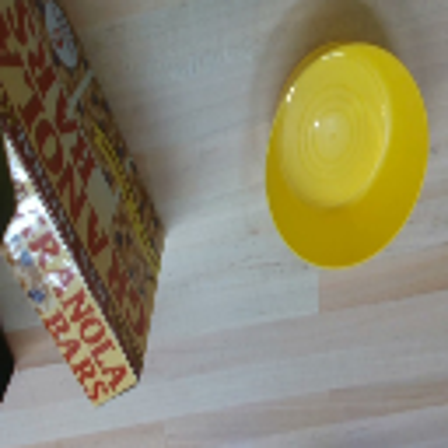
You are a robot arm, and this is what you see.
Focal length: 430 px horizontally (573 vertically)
Operator: i wonder if the yellow bowl is wider than 6 cm
A. Yes
B. No
Robot: A.
Operator: So how far away from us is the granola bar box near (106, 229) in this picture?
A. 26.9 cm
B. 46.6 cm
Robot: A.
Operator: Find the distance between the yellow bowl and the camera.
A. 33.5 cm
B. 69.1 cm
C. 16.3 cm
D. 7.9 cm
Robot: A.
Operator: Give an estimate of the distance between the yellow bowl near (348, 162) and the granola bar box near (106, 229).
A. 11.8 cm
B. 18.5 cm
Robot: B.
